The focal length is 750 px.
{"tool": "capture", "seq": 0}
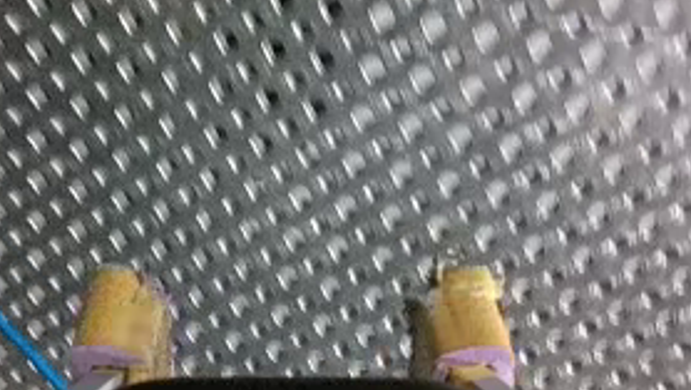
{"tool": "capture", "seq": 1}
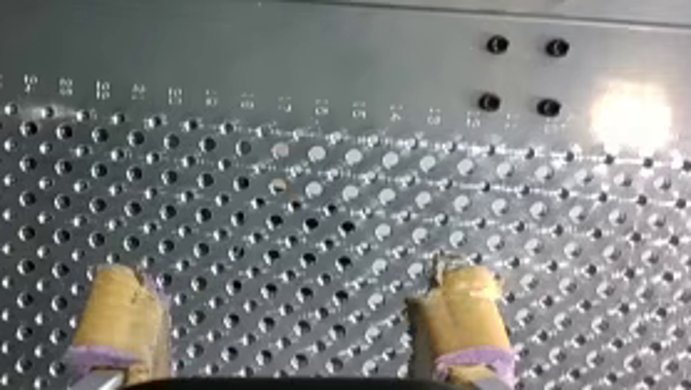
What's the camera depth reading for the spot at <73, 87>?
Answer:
The camera's distance to the spot at <73, 87> comes out to 397 millimetres.
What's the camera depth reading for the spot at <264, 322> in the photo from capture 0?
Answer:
The z-distance from the camera to the spot at <264, 322> in the photo from capture 0 is 349 millimetres.
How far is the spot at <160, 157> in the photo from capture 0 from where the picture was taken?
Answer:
Looking through the camera, the spot at <160, 157> in the photo from capture 0 is about 323 millimetres away.
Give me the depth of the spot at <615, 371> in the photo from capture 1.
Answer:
Looking through the camera, the spot at <615, 371> in the photo from capture 1 is about 424 millimetres away.
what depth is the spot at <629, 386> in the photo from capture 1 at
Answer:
The photo places the spot at <629, 386> in the photo from capture 1 at a depth of 426 millimetres.
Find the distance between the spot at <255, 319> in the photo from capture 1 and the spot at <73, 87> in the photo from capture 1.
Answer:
The spot at <73, 87> in the photo from capture 1 lies at a distance from the spot at <255, 319> in the photo from capture 1 of about 163 millimetres.
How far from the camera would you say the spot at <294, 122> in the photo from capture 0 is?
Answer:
In camera coordinates, the spot at <294, 122> in the photo from capture 0 has a depth of 311 millimetres.
